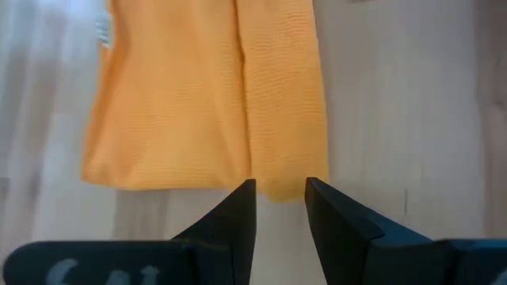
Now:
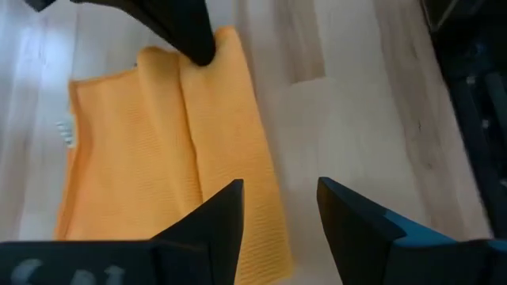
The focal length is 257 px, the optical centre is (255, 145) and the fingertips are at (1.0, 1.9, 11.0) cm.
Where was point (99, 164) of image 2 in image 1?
[134, 68]
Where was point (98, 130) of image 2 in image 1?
[135, 31]
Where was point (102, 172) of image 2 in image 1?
[136, 77]
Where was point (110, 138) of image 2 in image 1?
[147, 42]
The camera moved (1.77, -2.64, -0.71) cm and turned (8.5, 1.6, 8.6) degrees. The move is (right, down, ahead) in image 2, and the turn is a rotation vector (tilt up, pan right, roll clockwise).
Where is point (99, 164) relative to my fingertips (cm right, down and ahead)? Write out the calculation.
In image 1: (134, 68)
Lens distortion: small
Corrected for the turn = (134, 68) rotated by (-8.5, -1.6, -8.6) degrees = (121, 126)
Disparity in y = 126 - 164 = -38 px
Pixels from centre = 126 - 145 = -19 px
Depth = (focal length * move down - pixels from centre * move ahead) / disparity = (257 * (-2.64) - (-19) * (-0.71)) / (-38) = (-678.48 - 13.49) / (-38) = -691.97 / (-38) = 18.2 cm
Right of the camera: about -11.2 cm
Down from the camera: about 1.4 cm
Offset = (right, down, depth) - fingertips = (-11.2, 1.4, 18.2) - (1.0, 1.9, 11.0) = (-12.2, -0.5, 7.2) cm
Is that point where the fingertips would close? no
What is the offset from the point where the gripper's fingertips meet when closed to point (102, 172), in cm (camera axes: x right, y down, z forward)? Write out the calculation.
In image 1: (136, 77)
Lens distortion: small
Corrected for the turn = (136, 77) rotated by (-8.5, -1.6, -8.6) degrees = (124, 134)
Disparity in y = 134 - 172 = -38 px
Pixels from centre = 134 - 145 = -11 px
Depth = (focal length * move down - pixels from centre * move ahead) / disparity = (257 * (-2.64) - (-11) * (-0.71)) / (-38) = (-678.48 - 7.81) / (-38) = -686.29 / (-38) = 18.1 cm
Right of the camera = (x - centre x) * depth / focal length = (102 - 255) * 18.1 / 257 = -10.8 cm
Down from the camera = (y - centre y) * depth / focal length = (172 - 145) * 18.1 / 257 = 1.9 cm
Offset = (right, down, depth) - fingertips = (-10.8, 1.9, 18.1) - (1.0, 1.9, 11.0) = (-11.8, 0.0, 7.1) cm
Is that point where the fingertips would close? no
